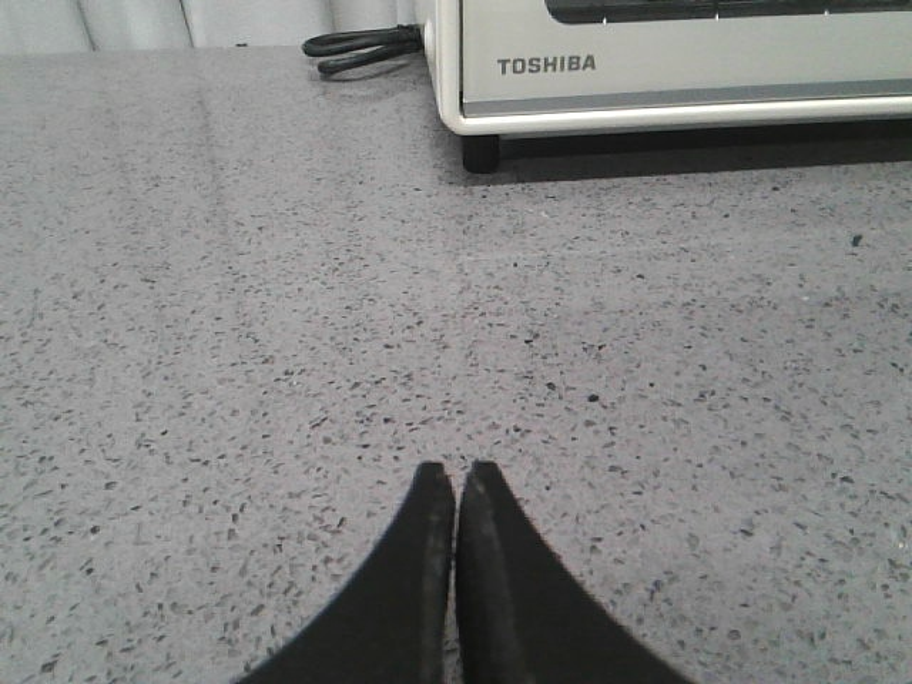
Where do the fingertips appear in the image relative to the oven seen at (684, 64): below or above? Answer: below
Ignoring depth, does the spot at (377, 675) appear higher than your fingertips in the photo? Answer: no
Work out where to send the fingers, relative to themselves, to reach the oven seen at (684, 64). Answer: 3.7 inches to the right; 2.6 inches up; 7.9 inches forward
